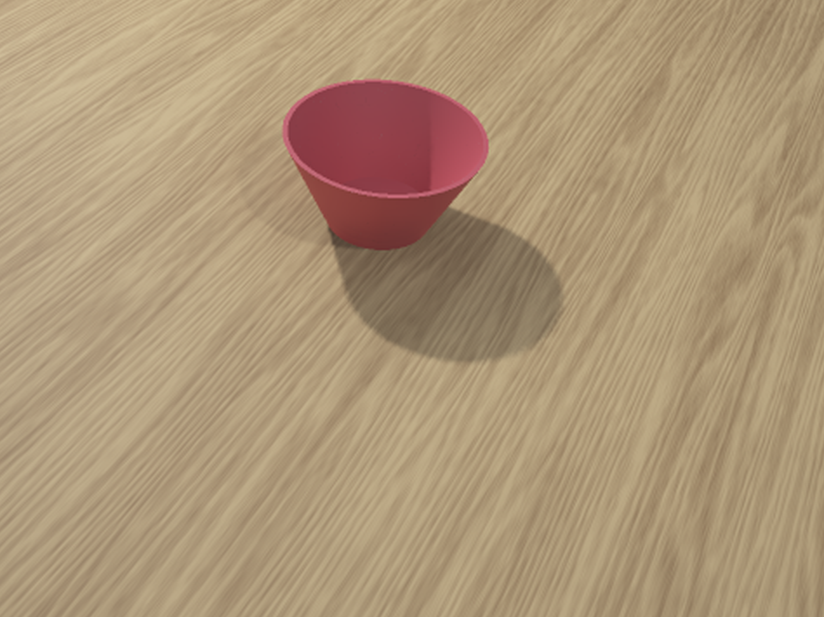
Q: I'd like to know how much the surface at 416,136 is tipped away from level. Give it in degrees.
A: 65°
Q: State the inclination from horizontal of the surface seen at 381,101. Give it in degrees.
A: 66°
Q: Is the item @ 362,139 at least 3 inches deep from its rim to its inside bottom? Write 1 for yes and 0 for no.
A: 0
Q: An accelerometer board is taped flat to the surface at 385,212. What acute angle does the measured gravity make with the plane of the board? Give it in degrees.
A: 24°
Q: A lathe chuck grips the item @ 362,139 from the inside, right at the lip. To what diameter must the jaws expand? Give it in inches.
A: 4 inches
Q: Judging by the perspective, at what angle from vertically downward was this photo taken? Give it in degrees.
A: 47°
